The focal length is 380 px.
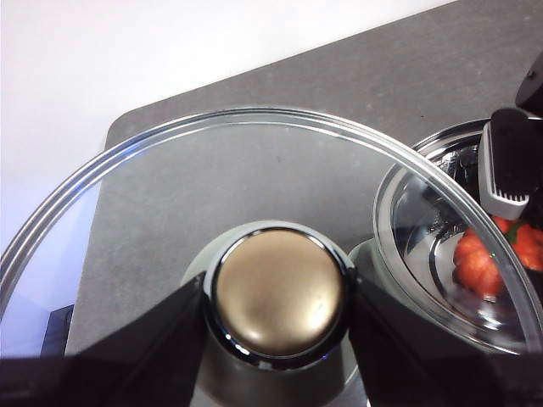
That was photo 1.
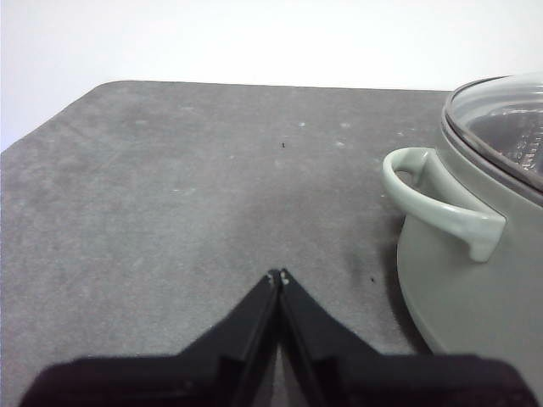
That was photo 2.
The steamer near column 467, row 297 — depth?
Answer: 19.6 cm from the camera.
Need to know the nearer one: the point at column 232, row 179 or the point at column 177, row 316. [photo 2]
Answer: The point at column 177, row 316 is the nearer one.
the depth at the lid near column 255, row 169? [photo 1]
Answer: That's 64.1 cm.
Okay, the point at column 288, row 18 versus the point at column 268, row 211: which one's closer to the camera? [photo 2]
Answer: The point at column 268, row 211 is nearer.
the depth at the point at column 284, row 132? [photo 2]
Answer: The point at column 284, row 132 sits about 54.9 cm away.
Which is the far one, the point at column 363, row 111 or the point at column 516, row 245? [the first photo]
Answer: Farther: the point at column 363, row 111
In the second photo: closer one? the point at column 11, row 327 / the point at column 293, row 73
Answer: The point at column 11, row 327 sits closer.
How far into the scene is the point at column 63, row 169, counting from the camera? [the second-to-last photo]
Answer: Approximately 91.4 cm.
